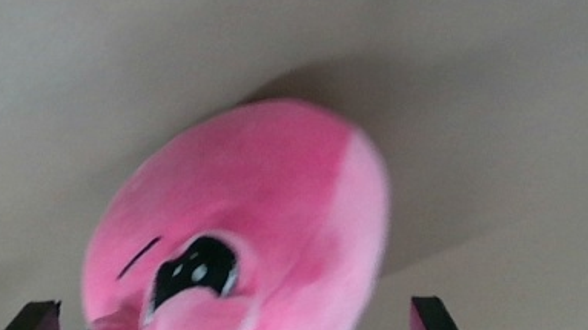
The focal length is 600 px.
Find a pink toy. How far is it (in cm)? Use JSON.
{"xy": [232, 263], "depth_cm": 23.3}
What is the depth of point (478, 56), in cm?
35.1
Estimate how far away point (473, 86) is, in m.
0.358
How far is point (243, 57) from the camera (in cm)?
37.5
